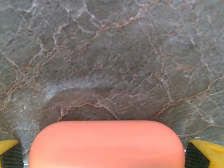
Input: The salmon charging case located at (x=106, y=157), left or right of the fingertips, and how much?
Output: The off-center distance of the salmon charging case located at (x=106, y=157) from the gripper centerline is 1mm to the right.
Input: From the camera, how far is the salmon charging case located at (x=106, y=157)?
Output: The salmon charging case located at (x=106, y=157) is at a depth of 70mm.
